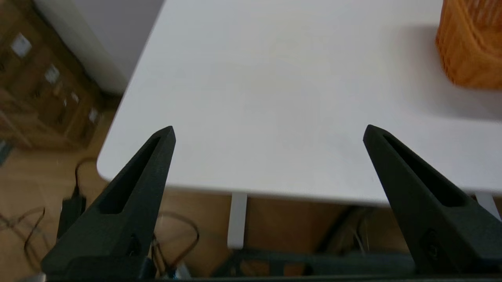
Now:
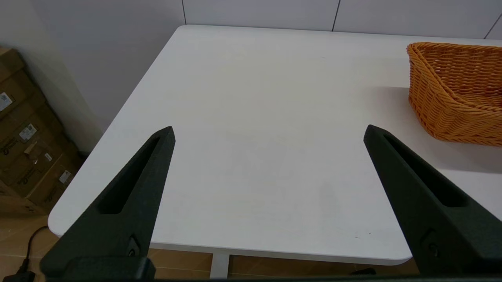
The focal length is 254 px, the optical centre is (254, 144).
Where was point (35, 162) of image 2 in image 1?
[64, 102]
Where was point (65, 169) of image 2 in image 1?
[91, 107]
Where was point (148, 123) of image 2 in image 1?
[167, 74]
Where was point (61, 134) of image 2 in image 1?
[82, 75]
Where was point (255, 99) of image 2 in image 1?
[271, 44]
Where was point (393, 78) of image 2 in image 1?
[424, 13]
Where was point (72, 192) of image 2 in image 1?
[111, 143]
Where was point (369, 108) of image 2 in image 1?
[389, 52]
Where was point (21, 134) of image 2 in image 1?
[46, 76]
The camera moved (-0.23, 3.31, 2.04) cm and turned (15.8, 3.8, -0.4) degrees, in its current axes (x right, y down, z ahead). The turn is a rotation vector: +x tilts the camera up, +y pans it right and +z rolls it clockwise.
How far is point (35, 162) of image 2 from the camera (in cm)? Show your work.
In image 1: (64, 102)
Lens distortion: small
Corrected for the turn = (64, 102) rotated by (-15.8, -3.8, 0.4) degrees = (38, 171)
Parallax in y = 171 - 162 = 9 px, too small to triangulate
Estimated depth ≈ 92.4 cm
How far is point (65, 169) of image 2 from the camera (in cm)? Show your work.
In image 1: (91, 107)
Lens distortion: small
Corrected for the turn = (91, 107) rotated by (-15.8, -3.8, 0.4) degrees = (67, 176)
Parallax in y = 176 - 169 = 7 px, too small to triangulate
Estimated depth ≈ 107.8 cm
